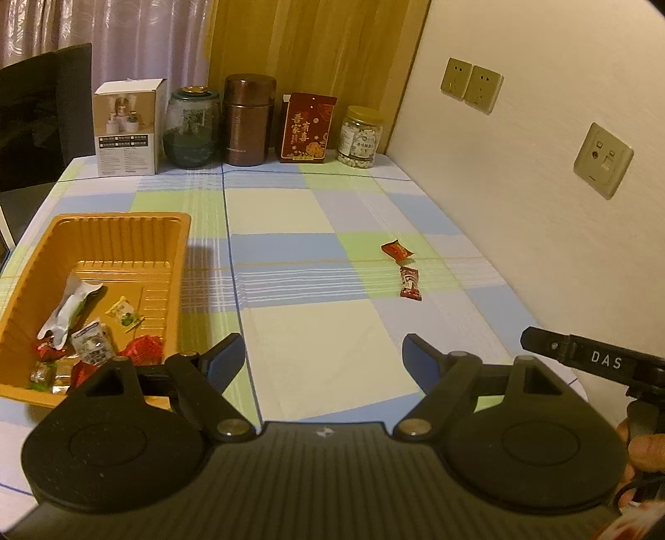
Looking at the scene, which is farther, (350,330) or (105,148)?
(105,148)

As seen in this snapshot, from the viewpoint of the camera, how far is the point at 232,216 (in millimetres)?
505

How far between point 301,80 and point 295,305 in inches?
21.66

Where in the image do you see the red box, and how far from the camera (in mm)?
[307,126], 643 mm

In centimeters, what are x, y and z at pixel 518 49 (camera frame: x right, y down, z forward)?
(36.6, -40.0, 39.1)

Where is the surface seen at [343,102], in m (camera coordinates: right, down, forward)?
(0.049, -0.408, 0.719)

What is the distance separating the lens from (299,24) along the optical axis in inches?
21.52

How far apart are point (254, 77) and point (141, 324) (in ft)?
1.703

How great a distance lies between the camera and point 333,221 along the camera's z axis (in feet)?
1.788

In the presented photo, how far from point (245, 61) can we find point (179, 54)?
886mm

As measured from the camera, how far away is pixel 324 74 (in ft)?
2.145

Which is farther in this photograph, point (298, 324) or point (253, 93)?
point (253, 93)

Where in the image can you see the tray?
(173, 266)

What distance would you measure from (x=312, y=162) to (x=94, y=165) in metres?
0.521

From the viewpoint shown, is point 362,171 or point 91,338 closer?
point 91,338

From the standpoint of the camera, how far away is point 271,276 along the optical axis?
41.9 centimetres

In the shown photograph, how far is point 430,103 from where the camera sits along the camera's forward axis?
661 mm

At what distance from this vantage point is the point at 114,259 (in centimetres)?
36.5

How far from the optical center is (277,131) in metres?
0.691
